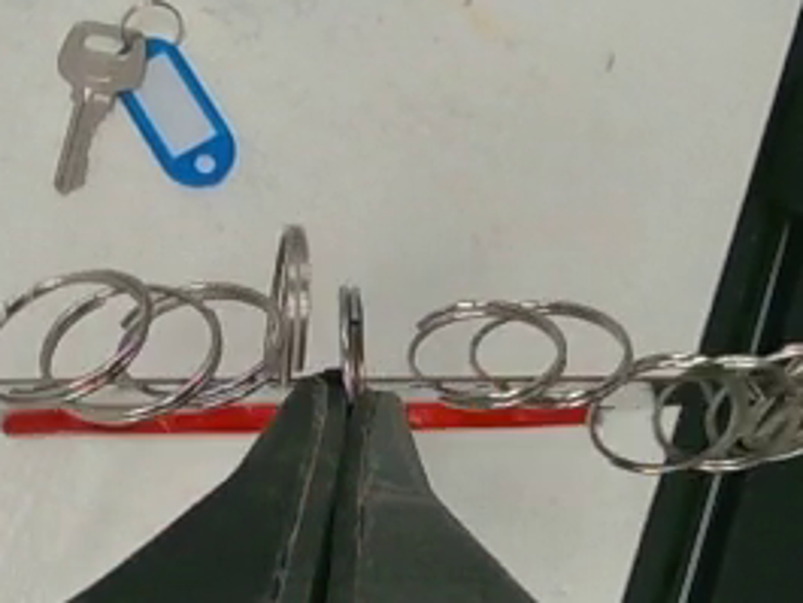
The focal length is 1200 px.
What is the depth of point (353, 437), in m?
0.12
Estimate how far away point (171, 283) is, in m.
0.33
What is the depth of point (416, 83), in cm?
36.7
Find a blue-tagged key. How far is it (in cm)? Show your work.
Position in the image: (186, 128)
Edges: (146, 69), (219, 184)
Apparent size = √((219 - 146)² + (184 - 69)²) = 136 px
Physical size ≈ 4.0 cm
Distance = focal length × physical size / apparent size = 1200 × 4.0 / 136 = 35.3 cm
